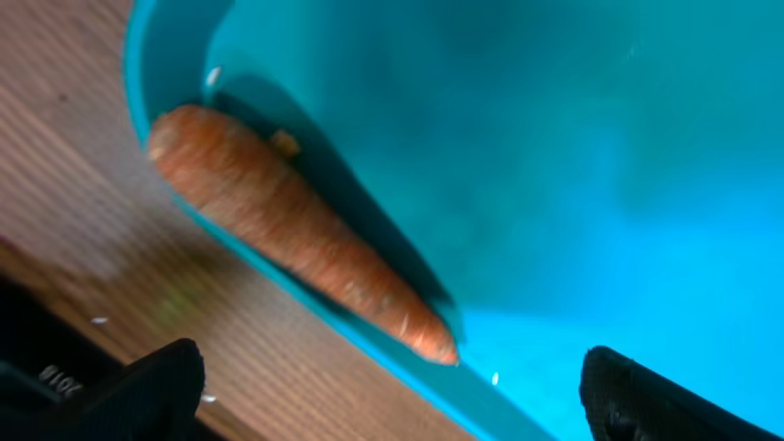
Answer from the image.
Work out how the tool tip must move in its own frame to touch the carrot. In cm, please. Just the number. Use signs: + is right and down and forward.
(-4.4, -3.7, +3.1)
